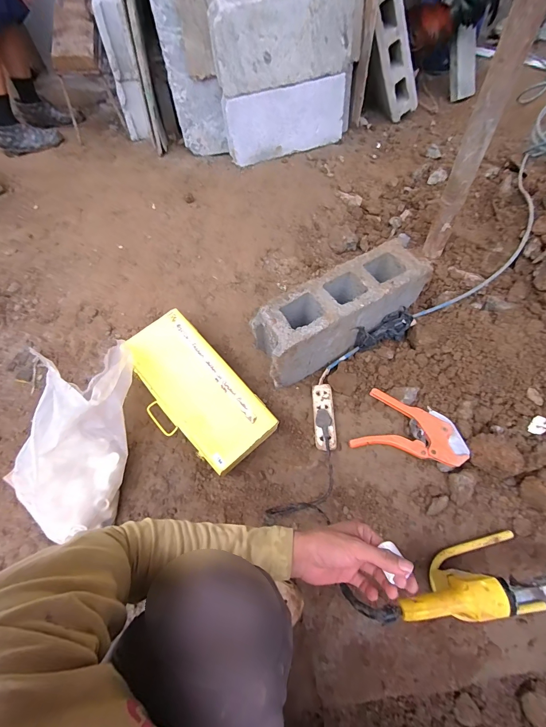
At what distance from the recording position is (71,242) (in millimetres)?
1008

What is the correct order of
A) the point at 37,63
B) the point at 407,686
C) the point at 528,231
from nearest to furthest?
the point at 407,686 < the point at 528,231 < the point at 37,63

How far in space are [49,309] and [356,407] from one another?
851 mm

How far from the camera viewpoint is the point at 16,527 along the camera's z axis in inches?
27.14

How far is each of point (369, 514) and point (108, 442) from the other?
20.95 inches

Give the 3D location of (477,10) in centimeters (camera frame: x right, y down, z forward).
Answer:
(66.1, -114.2, 105.6)

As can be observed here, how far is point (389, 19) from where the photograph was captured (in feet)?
3.365

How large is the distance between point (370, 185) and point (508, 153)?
46.1cm

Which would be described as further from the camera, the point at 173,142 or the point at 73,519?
the point at 173,142

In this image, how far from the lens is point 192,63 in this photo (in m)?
0.991

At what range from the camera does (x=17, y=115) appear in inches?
52.82

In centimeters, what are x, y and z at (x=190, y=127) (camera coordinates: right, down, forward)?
(-28.4, -81.2, 112.5)

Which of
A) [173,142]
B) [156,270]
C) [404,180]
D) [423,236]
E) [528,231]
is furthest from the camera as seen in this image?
[173,142]

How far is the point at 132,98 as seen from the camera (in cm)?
119.0

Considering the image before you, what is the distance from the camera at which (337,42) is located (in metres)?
0.930

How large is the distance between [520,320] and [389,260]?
319 millimetres

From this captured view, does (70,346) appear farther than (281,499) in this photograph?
Yes

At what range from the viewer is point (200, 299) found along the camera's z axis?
88.3 centimetres

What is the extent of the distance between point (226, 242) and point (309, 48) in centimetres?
59.2

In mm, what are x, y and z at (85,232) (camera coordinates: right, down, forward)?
(-589, -413, 1028)

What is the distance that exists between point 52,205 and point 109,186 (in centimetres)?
20.1

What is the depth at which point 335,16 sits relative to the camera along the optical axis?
0.884 m

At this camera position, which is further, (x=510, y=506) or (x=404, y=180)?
(x=404, y=180)
